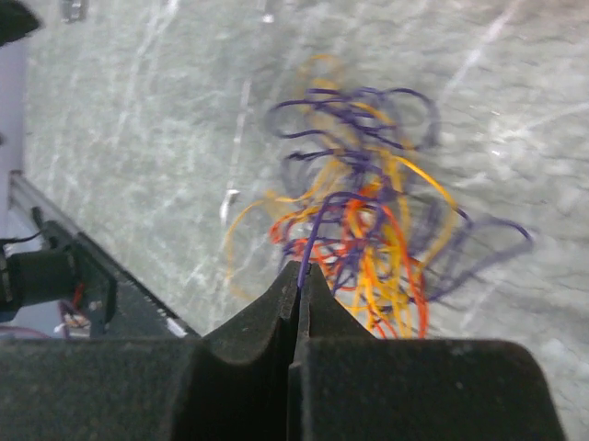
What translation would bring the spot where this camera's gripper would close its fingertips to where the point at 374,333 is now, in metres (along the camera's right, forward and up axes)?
(0.042, 0.073, -0.045)

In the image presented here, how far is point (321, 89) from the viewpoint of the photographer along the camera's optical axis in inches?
9.48

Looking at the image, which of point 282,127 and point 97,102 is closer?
point 282,127

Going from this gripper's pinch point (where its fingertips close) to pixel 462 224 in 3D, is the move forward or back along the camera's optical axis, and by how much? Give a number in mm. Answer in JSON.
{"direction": "forward", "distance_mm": 39}

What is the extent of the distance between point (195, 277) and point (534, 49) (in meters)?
0.287

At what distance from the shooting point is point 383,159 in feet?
0.706

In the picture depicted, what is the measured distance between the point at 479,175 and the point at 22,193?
2.296ft

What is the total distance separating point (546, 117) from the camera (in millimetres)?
161

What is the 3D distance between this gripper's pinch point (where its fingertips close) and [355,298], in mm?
90

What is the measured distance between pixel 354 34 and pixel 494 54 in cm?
8.0

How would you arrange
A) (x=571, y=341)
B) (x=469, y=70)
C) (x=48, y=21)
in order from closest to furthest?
(x=571, y=341) < (x=469, y=70) < (x=48, y=21)

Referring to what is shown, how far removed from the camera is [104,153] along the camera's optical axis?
0.450 m

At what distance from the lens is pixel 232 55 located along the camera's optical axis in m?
0.294

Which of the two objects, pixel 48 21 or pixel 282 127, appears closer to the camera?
pixel 282 127

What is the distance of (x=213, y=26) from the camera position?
30.7cm

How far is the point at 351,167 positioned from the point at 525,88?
96 mm

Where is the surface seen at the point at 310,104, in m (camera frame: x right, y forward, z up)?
(0.010, 0.248, 0.072)

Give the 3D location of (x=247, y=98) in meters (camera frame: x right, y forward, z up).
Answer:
(-0.033, 0.286, 0.087)

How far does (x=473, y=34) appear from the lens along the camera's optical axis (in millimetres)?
179

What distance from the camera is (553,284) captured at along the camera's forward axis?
6.44 inches

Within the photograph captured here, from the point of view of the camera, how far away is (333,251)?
23.7 centimetres

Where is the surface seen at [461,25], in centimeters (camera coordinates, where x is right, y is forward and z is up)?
(7.9, 18.2, 9.2)

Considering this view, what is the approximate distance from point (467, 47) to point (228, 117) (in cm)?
17.7

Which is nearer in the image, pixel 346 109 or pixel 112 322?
pixel 346 109

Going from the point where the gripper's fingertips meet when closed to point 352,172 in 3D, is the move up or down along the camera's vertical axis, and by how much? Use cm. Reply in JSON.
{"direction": "up", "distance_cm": 4.6}

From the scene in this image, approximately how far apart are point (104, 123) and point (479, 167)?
1.321 feet

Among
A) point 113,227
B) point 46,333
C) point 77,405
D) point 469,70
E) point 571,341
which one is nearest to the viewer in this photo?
point 77,405
